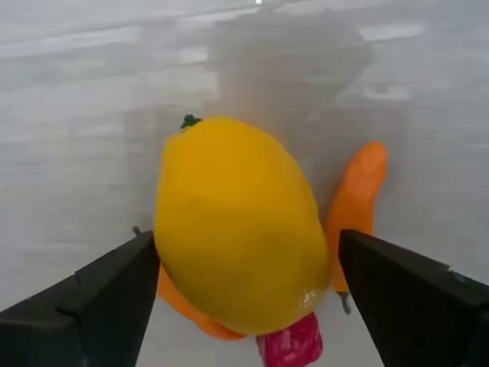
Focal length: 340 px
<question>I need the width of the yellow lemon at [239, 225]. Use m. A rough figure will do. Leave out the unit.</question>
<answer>0.05</answer>
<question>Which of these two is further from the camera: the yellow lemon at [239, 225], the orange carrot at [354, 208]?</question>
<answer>orange carrot</answer>
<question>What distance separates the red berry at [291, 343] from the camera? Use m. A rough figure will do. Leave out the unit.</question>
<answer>0.12</answer>
